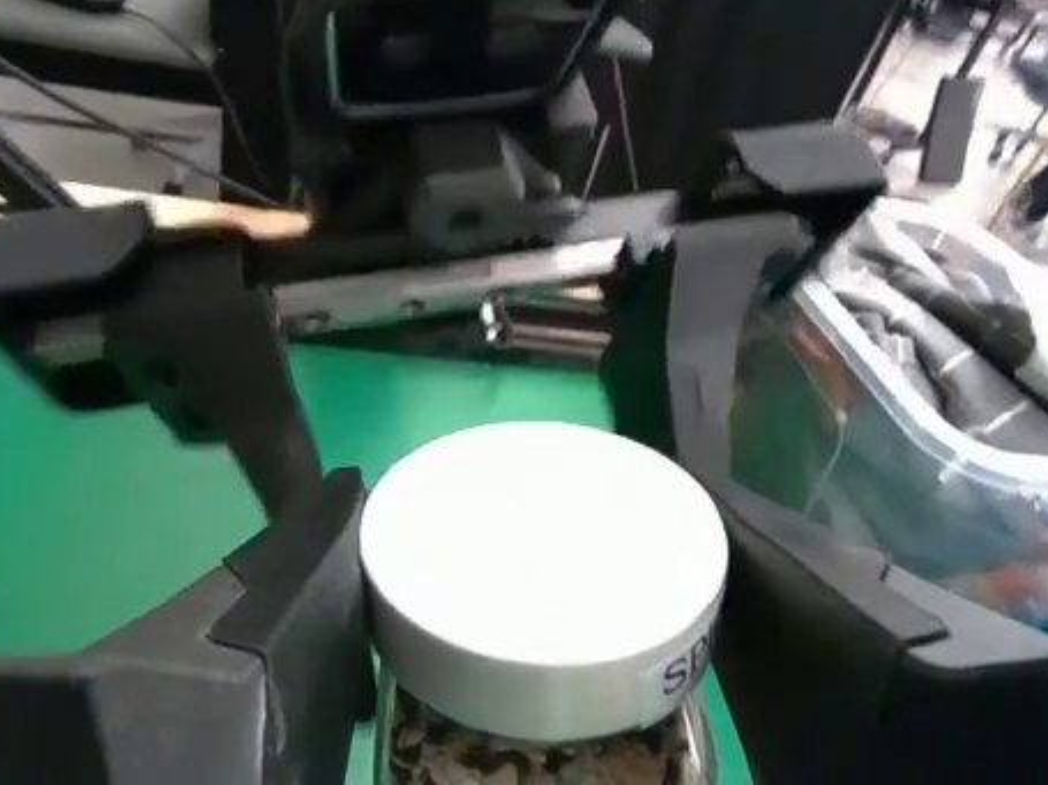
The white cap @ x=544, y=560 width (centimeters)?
roughly 4 centimeters
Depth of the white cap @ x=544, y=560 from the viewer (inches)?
roughly 3 inches
